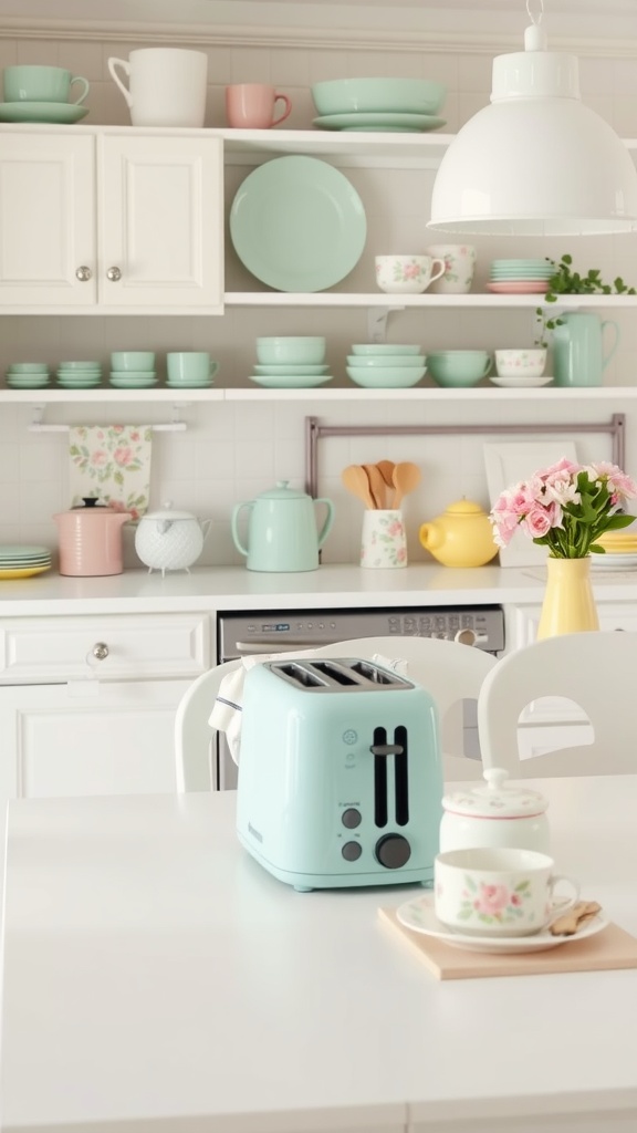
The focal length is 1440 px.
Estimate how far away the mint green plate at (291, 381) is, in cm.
362.3
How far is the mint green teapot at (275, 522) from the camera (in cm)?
365.2
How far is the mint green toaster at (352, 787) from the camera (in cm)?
139.6
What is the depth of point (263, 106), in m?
3.566
